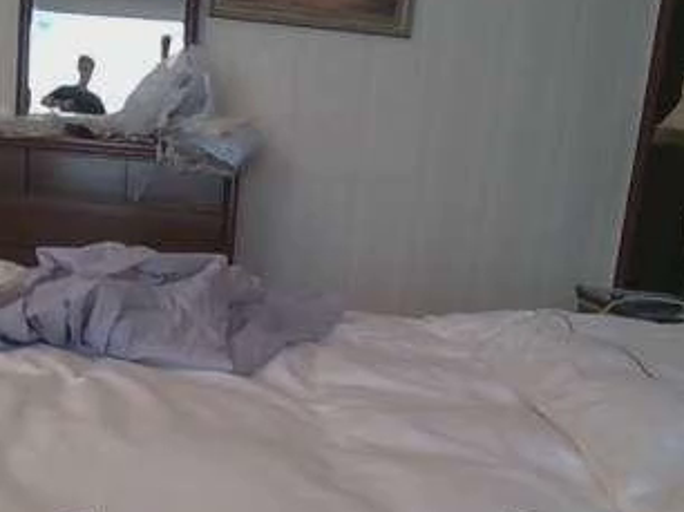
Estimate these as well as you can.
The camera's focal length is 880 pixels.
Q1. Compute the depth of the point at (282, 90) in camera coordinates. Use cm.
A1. 352.6 cm

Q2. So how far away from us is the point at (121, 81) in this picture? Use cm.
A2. 345.3 cm

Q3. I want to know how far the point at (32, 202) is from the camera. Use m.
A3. 3.052 m

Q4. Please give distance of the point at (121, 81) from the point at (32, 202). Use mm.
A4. 676 mm

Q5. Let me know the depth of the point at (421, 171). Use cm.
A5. 359.4 cm

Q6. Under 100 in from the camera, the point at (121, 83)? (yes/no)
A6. no

